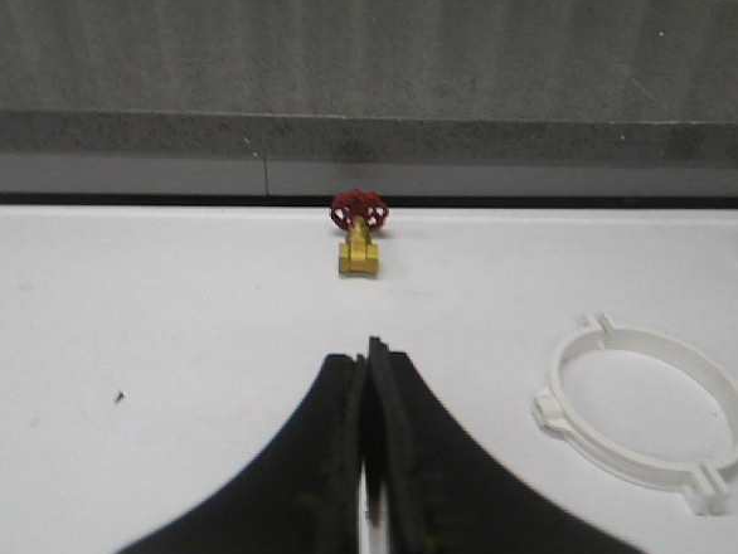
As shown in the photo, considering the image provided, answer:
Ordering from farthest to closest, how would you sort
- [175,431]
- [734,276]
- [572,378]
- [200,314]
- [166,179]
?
[166,179] > [734,276] > [200,314] > [572,378] > [175,431]

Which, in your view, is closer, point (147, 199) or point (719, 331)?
point (719, 331)

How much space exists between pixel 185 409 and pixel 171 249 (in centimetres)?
18.3

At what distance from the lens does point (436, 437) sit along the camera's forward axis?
0.088 meters

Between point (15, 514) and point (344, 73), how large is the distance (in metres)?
0.445

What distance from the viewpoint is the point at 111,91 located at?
0.561 meters

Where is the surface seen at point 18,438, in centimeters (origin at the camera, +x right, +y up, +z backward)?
(-21.9, -10.1, -39.1)

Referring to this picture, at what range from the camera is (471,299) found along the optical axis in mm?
511

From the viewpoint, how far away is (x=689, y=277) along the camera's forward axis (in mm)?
535

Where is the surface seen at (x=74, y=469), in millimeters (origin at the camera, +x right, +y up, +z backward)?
(-176, -115, -376)

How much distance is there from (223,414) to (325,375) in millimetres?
317

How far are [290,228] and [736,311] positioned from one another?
0.383 meters

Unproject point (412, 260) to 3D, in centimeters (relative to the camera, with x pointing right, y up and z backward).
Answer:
(3.9, 1.5, -54.9)

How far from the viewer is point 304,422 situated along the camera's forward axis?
94 millimetres

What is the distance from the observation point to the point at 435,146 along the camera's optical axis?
562 millimetres

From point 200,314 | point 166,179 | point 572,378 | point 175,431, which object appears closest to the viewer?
point 175,431

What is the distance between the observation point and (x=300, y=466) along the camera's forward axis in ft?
0.263

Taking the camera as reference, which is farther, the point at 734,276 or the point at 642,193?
the point at 642,193

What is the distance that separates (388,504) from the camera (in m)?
0.085

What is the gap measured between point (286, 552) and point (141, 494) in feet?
1.129

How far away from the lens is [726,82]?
24.54 inches

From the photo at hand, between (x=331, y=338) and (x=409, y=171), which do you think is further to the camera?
(x=409, y=171)

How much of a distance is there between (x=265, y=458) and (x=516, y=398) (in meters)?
0.372
